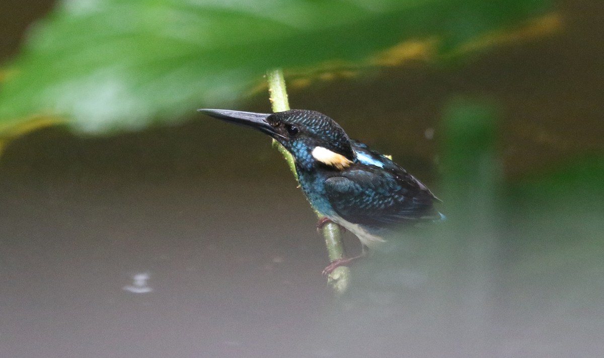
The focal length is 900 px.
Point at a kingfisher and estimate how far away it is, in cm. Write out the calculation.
Pixel: (343, 176)
Edge pixels: (202, 109), (441, 219)
Size in pixels = sqrt((441 - 202)^2 + (219 - 109)^2) = 263 px
Actual size ≈ 14.3 cm
Distance = focal length * actual size / size in pixels = 900 * 14.3 / 263 = 48.9 cm
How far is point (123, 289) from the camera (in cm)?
41.8
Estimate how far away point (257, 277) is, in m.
0.41
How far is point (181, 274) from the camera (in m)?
0.42
